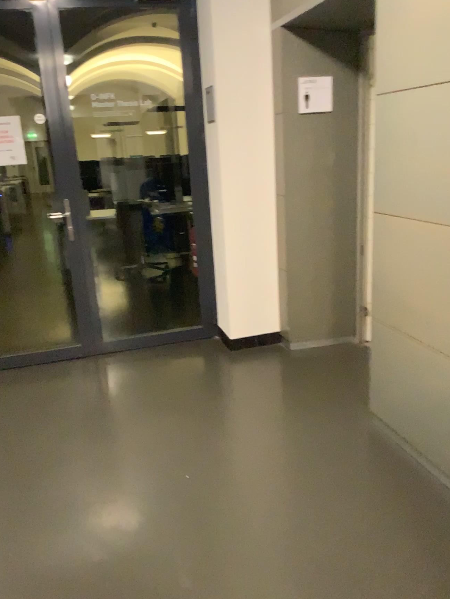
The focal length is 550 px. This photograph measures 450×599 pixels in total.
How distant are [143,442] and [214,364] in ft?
3.41

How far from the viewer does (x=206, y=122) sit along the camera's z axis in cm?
371

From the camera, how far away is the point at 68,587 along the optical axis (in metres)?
1.87

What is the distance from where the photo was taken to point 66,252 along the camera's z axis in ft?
12.6

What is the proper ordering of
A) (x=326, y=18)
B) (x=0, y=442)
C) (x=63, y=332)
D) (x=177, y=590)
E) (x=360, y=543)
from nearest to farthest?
(x=177, y=590)
(x=360, y=543)
(x=0, y=442)
(x=326, y=18)
(x=63, y=332)

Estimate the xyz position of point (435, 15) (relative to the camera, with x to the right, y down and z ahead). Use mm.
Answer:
(738, -996, 1939)

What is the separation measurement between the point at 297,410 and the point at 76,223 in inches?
77.9

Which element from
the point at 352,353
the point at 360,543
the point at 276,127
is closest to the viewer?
the point at 360,543

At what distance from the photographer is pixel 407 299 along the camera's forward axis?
236 centimetres

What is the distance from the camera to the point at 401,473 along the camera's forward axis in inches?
94.7

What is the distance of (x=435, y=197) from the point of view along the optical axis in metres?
2.06

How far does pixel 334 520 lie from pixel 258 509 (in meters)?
0.30

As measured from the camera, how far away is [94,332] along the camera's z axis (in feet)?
13.2

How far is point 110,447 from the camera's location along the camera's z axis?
2.74 metres

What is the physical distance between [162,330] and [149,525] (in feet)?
7.19

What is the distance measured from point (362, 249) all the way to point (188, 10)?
6.50ft

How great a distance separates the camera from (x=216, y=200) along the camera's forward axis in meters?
3.69

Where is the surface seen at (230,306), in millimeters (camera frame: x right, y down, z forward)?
(35, 53, 3897)

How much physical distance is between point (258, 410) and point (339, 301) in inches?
48.9

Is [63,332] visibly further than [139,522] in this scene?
Yes

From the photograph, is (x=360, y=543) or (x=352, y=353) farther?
(x=352, y=353)

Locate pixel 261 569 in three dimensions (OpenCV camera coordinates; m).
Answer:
(0.13, 0.94, 1.91)

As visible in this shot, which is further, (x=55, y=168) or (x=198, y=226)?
(x=198, y=226)
